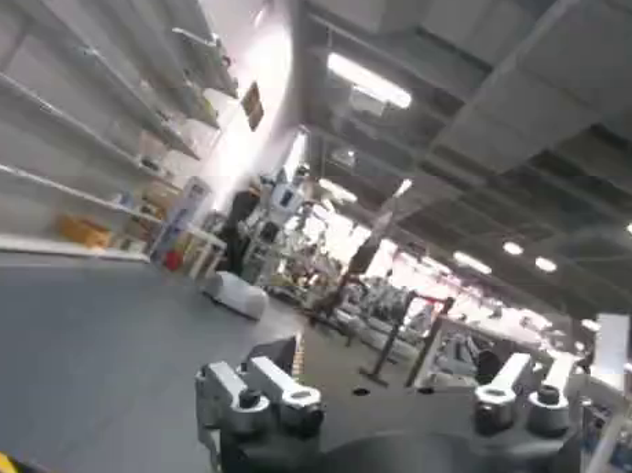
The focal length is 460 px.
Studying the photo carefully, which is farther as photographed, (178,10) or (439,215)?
(439,215)

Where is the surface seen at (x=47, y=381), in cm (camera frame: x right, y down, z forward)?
(-79.4, 43.3, 143.6)

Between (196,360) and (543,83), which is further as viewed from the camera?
(543,83)

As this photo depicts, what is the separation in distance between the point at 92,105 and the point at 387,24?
3369mm

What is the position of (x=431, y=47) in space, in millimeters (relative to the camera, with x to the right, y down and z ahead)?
(1357, -2210, 5215)

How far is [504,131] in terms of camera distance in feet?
16.471

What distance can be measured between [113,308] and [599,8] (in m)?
3.423

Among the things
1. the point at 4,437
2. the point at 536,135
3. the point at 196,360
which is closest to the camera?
the point at 4,437

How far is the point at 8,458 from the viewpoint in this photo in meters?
1.008

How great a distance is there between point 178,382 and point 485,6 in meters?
4.149

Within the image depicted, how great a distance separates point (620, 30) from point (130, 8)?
113.04 inches

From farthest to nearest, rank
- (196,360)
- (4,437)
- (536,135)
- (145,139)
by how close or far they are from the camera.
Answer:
1. (536,135)
2. (145,139)
3. (196,360)
4. (4,437)

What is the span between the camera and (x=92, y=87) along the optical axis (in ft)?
8.177

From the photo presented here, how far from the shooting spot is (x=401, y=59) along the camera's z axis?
5287mm

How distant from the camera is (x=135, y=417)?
4.795ft

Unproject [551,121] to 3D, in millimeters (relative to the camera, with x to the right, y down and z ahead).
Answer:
(2303, -1125, 4231)

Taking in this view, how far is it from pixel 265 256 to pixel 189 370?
2.716 m

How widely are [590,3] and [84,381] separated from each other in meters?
3.329

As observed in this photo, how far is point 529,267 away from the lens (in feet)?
27.160

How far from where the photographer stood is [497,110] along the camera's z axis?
473.5cm

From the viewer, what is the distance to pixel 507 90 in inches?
166.68

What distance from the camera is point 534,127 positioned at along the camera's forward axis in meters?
4.531

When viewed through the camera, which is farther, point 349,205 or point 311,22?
point 349,205
